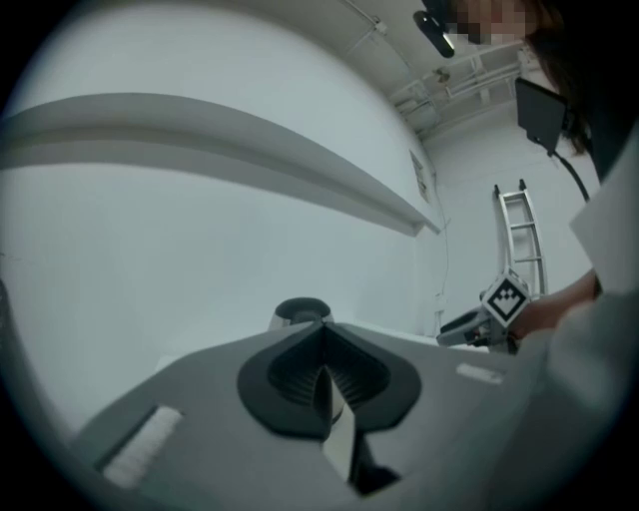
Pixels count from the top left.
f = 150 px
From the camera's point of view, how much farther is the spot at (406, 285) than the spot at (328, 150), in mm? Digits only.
652
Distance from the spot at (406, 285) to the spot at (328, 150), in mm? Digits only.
1141
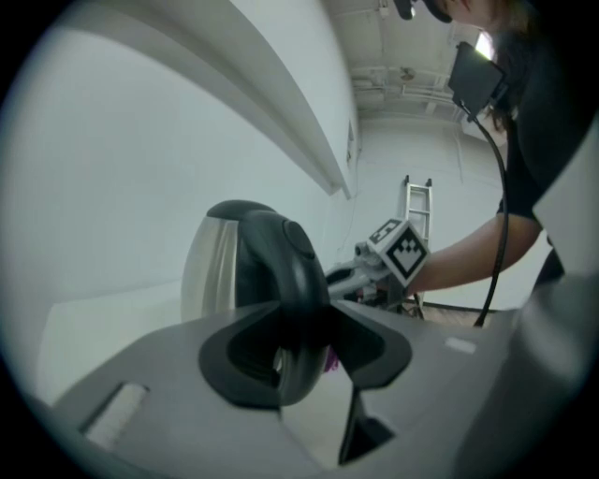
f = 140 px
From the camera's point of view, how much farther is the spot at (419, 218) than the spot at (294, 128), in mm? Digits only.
954
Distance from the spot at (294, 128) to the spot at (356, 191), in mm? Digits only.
1591
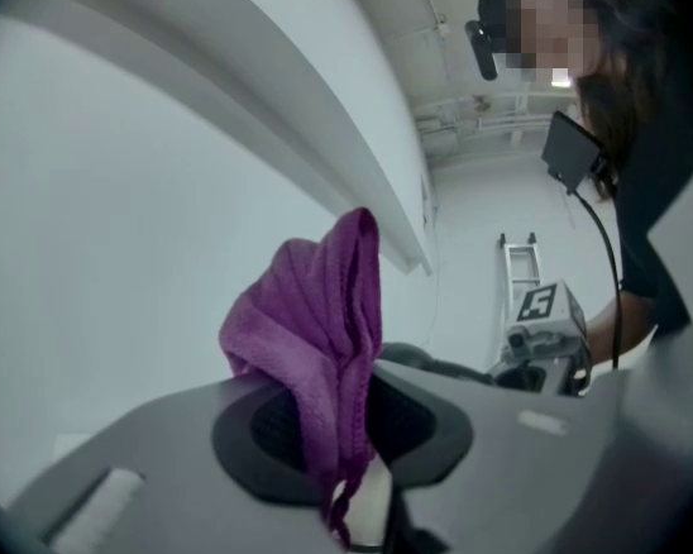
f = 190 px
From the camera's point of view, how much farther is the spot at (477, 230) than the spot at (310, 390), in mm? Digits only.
1843
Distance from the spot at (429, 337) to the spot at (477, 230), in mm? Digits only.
1307
